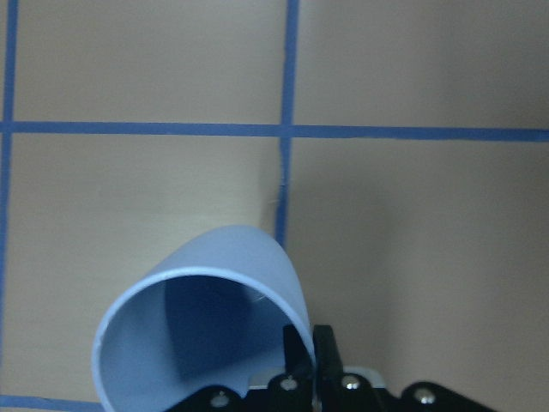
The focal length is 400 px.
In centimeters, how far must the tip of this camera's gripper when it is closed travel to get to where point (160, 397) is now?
6.4

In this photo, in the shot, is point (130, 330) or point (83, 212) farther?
point (83, 212)

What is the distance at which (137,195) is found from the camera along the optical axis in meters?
0.333

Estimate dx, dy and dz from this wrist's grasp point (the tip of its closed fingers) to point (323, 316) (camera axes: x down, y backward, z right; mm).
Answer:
(31, -162, 26)

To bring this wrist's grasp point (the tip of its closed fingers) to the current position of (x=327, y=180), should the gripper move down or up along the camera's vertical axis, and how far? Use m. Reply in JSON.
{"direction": "up", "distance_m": 0.079}

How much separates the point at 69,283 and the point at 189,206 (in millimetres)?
125

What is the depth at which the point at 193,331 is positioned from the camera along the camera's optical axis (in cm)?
21.3

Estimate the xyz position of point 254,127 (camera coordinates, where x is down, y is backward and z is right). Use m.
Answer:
(-0.065, -0.323, -0.018)

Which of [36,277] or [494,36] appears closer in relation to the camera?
[494,36]

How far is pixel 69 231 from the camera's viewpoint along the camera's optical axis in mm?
339

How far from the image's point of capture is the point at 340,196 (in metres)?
0.318

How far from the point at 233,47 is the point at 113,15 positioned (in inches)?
4.15

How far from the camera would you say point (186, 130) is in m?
0.328

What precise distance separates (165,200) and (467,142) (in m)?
0.246

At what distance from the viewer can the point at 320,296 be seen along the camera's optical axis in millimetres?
322

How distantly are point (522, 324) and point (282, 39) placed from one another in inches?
11.53

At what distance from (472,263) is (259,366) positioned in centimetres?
20.1

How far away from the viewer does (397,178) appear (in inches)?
12.37

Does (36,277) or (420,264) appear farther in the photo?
(36,277)

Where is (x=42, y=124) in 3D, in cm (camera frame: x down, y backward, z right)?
(-7.1, -33.9, -20.0)

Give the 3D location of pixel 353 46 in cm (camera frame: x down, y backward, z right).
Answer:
(-12.7, -31.4, 6.1)

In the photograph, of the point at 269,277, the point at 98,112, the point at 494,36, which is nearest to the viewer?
the point at 269,277

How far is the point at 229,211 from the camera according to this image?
0.327m

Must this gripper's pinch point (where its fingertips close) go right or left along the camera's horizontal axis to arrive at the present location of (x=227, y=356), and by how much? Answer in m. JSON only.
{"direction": "left", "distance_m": 0.038}

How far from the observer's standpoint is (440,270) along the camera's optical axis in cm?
31.3

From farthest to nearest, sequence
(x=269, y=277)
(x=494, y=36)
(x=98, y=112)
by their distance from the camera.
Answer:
(x=98, y=112) > (x=494, y=36) > (x=269, y=277)

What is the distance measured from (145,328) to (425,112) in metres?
0.255
